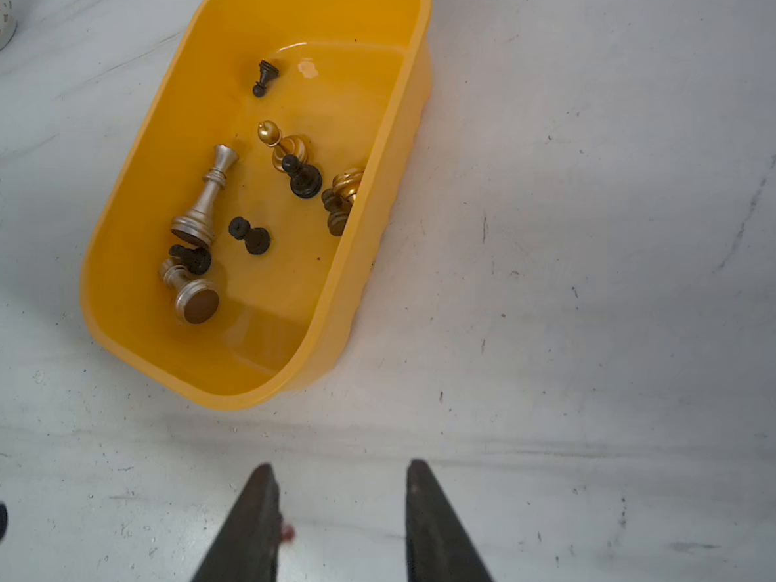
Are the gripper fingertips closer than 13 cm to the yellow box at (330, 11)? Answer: no
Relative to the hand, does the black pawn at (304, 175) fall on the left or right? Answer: left
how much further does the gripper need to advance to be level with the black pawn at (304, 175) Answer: 204 mm
